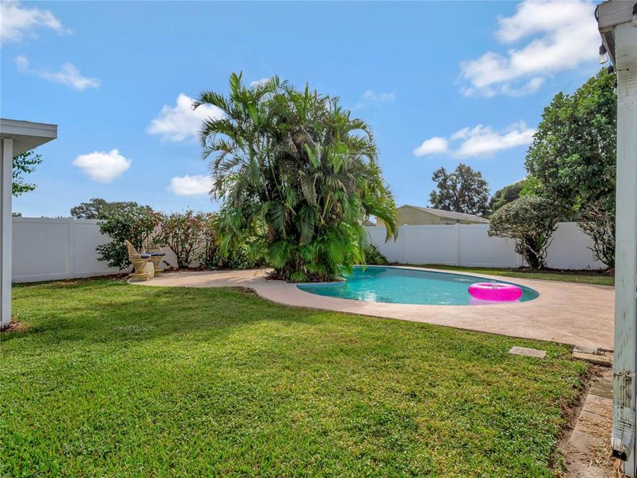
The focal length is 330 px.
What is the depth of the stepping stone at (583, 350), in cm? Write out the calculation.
Edge pixels: (573, 348), (596, 351)
Actual size ≈ 28.7 cm
Size in the image = √((596 - 573)² + (351 - 348)²) = 23 px
Distance from the camera = focal length · actual size / size in the image = 330 · 28.7 / 23 = 411.8 cm
